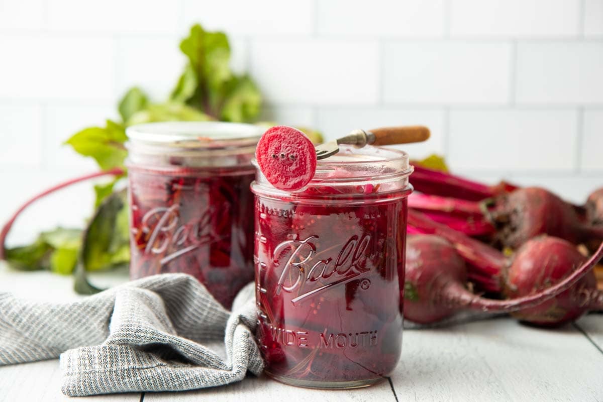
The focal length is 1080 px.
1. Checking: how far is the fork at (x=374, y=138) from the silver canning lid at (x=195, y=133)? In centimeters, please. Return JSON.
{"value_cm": 12.9}
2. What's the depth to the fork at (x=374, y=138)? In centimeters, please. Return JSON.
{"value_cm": 61.3}
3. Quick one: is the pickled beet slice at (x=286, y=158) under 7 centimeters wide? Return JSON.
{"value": true}
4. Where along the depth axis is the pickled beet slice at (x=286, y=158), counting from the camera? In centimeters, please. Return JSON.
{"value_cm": 56.1}
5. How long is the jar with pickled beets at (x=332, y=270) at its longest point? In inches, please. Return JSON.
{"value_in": 5.1}
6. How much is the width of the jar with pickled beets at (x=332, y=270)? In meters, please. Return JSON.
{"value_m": 0.081}
